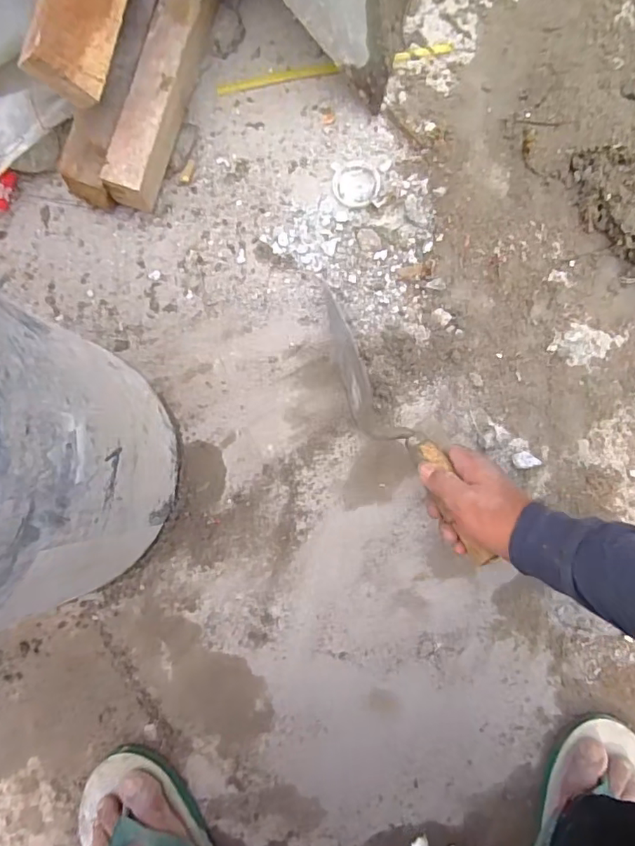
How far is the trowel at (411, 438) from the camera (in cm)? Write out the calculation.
Opposite edges: (327, 320), (495, 560)
Actual size ≈ 28.6 cm
Apparent size = √((495 - 327)² + (560 - 320)²) = 293 px
Focal length ≈ 520 px
Depth = focal length × actual size / apparent size = 520 × 28.6 / 293 = 50.8 cm
